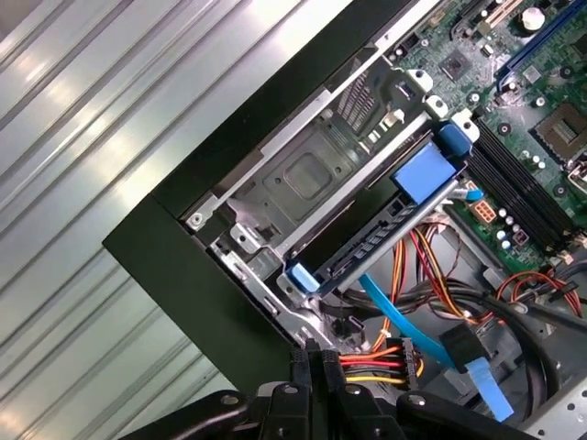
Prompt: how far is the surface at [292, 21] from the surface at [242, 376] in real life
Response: 31.8 cm

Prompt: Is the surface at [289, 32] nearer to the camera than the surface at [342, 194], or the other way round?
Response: the surface at [342, 194]

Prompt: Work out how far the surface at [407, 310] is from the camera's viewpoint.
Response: 28.0 cm

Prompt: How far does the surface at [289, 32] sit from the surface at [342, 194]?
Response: 23.0 cm

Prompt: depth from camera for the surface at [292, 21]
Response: 34.4 cm

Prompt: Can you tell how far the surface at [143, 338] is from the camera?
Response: 35.6 cm

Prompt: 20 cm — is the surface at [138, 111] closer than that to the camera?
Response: no

